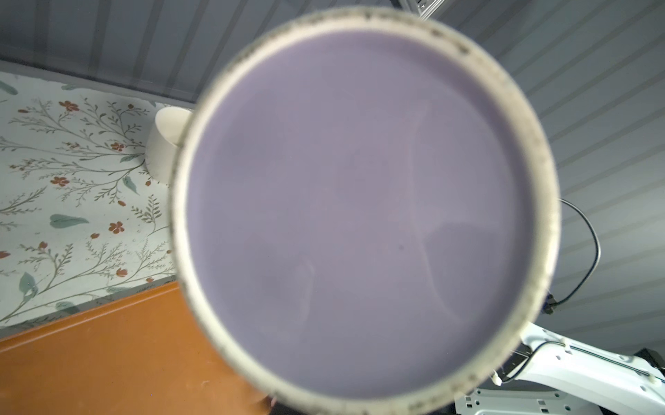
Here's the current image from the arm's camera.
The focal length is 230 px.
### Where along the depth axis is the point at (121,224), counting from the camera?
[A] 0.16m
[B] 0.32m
B

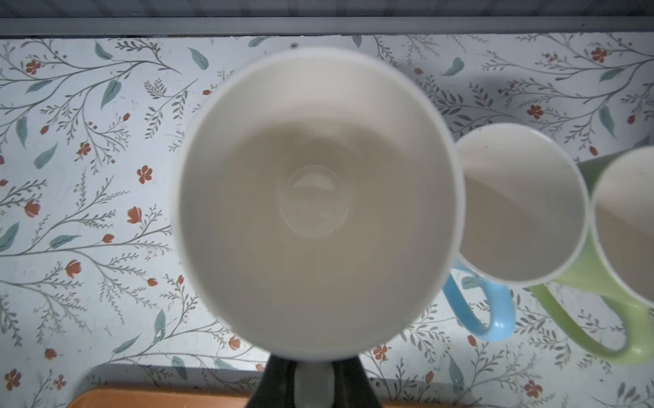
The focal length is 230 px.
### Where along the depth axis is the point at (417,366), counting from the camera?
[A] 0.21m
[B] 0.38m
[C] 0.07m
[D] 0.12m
A

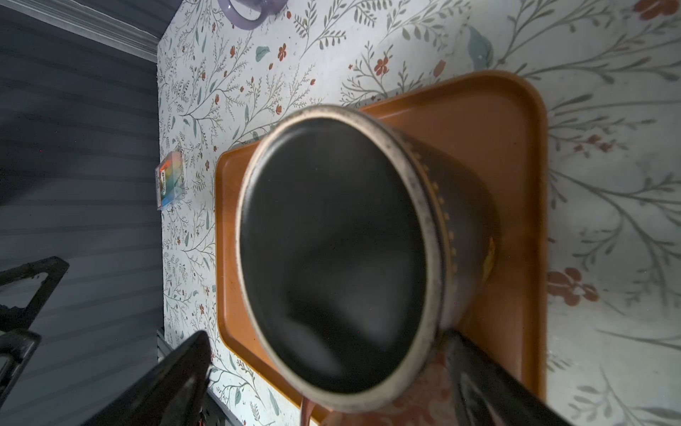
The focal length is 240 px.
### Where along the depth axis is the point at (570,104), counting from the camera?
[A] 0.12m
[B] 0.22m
A

